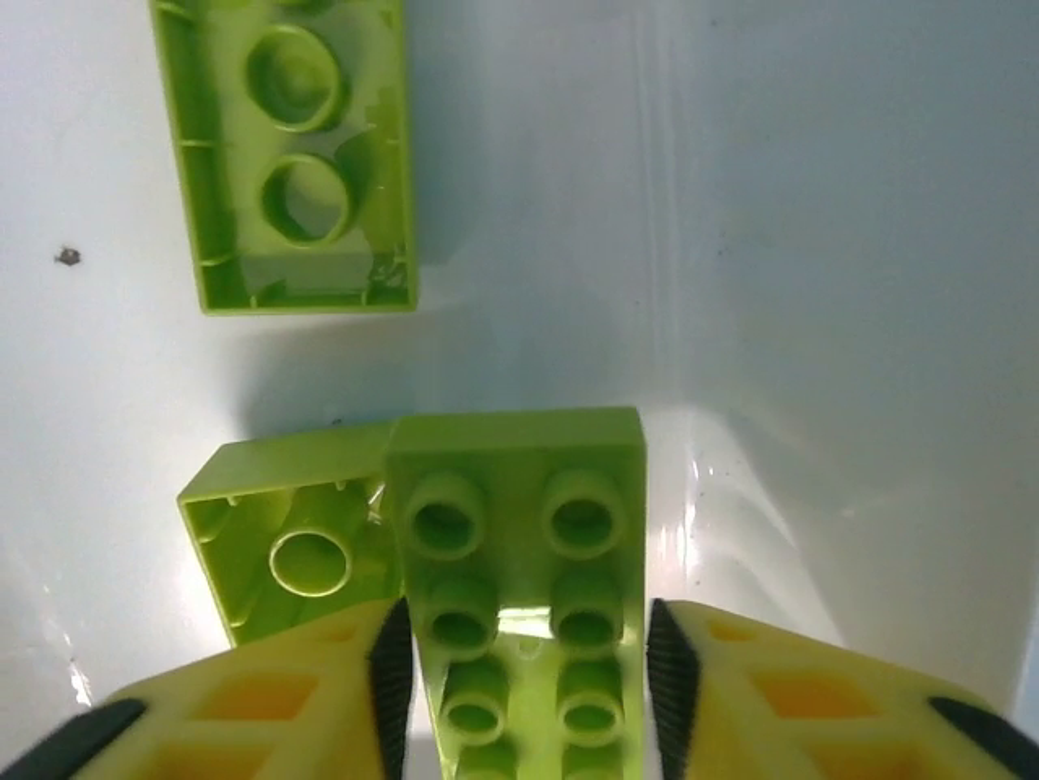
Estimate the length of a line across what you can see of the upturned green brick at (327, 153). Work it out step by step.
Physical size: about 3.2 cm
Edge pixels: (176, 160), (409, 150)
Apparent size = sqrt((409 - 176)^2 + (160 - 150)^2) = 233 px
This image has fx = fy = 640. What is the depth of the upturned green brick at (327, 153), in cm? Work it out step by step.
Depth = focal length * physical size / apparent size = 640 * 3.2 / 233 = 8.8 cm
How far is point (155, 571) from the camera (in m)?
0.125
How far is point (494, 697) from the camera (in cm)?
9.0
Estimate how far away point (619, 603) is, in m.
0.085
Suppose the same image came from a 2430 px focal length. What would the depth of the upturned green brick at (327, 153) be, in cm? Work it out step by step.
Depth = focal length * physical size / apparent size = 2430 * 3.2 / 233 = 33.4 cm
